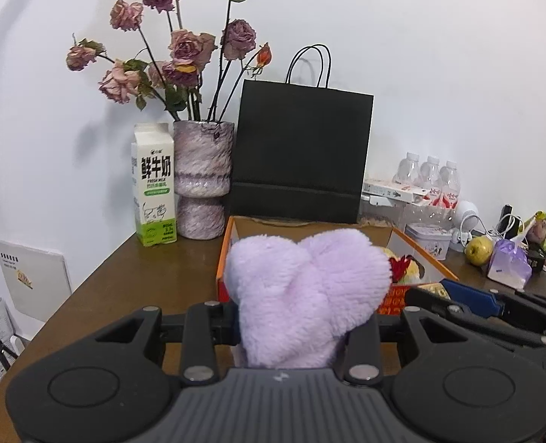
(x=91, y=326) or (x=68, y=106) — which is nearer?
(x=91, y=326)

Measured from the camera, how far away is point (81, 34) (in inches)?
19.82

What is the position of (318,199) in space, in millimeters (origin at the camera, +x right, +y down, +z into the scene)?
(89, -42, 543)

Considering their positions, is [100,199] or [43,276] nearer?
[100,199]

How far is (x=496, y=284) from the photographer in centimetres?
45.6

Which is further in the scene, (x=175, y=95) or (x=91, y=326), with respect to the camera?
(x=175, y=95)

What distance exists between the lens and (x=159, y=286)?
39.3cm

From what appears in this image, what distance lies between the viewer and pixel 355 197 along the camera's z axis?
54.0cm

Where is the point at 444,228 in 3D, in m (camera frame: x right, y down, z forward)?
(0.438, 0.018, 0.629)

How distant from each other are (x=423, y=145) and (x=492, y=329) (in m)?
0.632

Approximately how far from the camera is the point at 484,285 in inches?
17.87

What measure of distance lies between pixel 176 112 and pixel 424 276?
535 mm

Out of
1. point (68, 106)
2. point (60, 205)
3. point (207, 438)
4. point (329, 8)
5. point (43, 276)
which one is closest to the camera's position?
point (207, 438)

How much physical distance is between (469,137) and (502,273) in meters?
0.377

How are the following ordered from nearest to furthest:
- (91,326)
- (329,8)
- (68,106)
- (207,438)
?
1. (207,438)
2. (91,326)
3. (329,8)
4. (68,106)

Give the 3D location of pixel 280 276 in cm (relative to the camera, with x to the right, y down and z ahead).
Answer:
(0.2, 1.7, 8.5)

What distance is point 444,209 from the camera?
614 mm

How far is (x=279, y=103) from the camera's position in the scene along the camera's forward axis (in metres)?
0.493

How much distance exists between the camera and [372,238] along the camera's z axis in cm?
54.1

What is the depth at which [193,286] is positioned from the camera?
0.405 meters

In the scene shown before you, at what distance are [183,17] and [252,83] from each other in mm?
286

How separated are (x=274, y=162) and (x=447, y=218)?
1.521ft

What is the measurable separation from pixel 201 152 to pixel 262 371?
488mm
